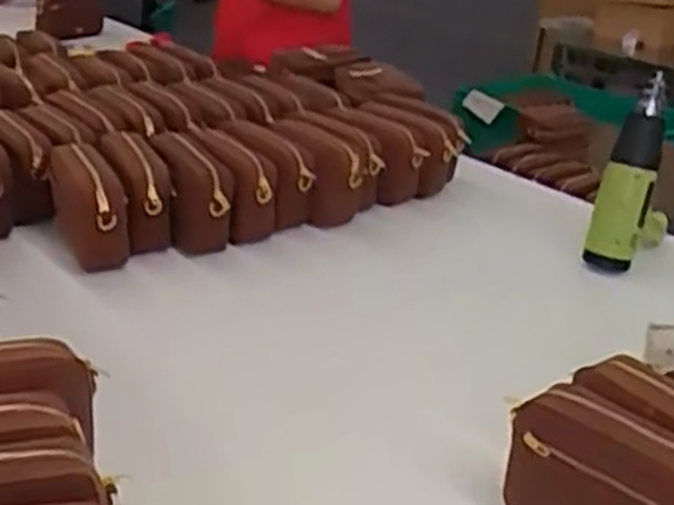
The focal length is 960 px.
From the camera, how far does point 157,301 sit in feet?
3.948

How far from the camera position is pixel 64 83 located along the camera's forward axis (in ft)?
4.976

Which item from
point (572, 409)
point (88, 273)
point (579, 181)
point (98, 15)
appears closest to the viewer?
point (572, 409)

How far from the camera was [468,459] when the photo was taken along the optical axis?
982 millimetres

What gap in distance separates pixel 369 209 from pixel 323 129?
13.8 cm

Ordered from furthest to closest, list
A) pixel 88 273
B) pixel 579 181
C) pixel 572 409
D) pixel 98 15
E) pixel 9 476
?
pixel 98 15 → pixel 579 181 → pixel 88 273 → pixel 572 409 → pixel 9 476

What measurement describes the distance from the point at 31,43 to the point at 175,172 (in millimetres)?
604

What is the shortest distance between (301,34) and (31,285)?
110.2 centimetres

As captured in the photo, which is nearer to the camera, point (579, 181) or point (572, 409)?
point (572, 409)

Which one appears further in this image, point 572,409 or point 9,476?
point 572,409

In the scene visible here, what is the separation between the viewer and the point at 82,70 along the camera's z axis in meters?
1.605

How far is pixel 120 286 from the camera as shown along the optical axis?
120.8 centimetres

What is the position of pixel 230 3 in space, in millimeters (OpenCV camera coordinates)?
(-233, -543, 2113)

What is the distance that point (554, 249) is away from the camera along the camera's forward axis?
1.340 meters

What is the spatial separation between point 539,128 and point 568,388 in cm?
146.0

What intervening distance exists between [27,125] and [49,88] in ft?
0.729

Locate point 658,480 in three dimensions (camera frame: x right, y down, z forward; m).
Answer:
(0.244, 0.173, 0.724)

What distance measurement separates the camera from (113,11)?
2274 mm

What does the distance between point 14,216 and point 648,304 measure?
84.4cm

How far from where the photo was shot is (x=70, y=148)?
125.3 centimetres

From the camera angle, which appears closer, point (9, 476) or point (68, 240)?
point (9, 476)

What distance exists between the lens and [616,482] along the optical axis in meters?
0.753

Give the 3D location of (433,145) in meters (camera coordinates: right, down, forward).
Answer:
(0.154, -0.170, 1.537)
